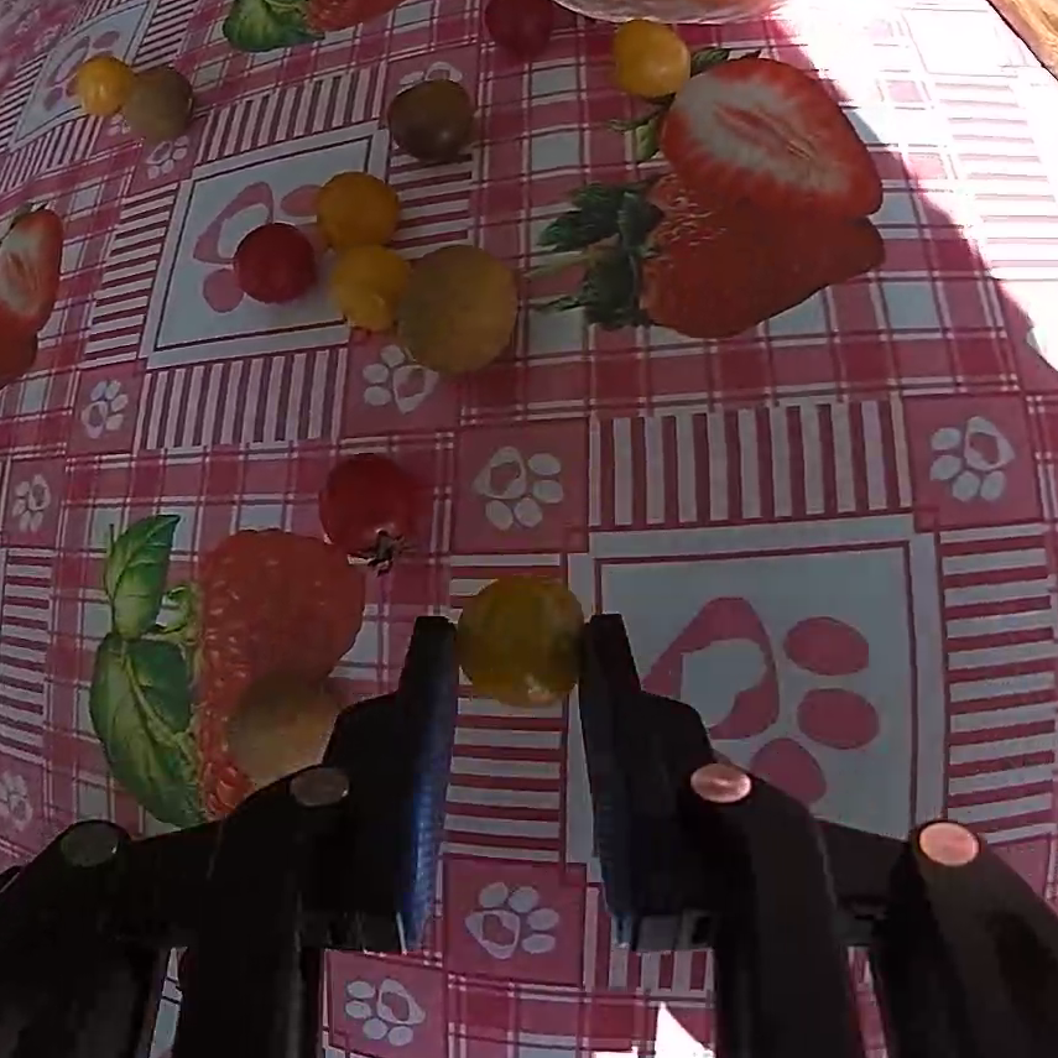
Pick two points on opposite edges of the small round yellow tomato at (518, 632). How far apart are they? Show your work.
Physical size ≈ 2.1 cm
Endpoints: (512, 704), (524, 577)
Size in the image = sqrt((524 - 512)^2 + (704 - 577)^2) = 128 px
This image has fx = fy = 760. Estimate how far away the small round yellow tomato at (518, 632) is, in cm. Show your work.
Depth = focal length * physical size / size in the image = 760 * 2.1 / 128 = 12.5 cm
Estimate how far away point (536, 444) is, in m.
0.165
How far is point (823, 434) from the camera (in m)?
0.149
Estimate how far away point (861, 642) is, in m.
0.135
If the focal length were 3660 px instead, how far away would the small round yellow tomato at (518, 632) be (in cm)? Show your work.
Depth = focal length * physical size / size in the image = 3660 * 2.1 / 128 = 60.0 cm
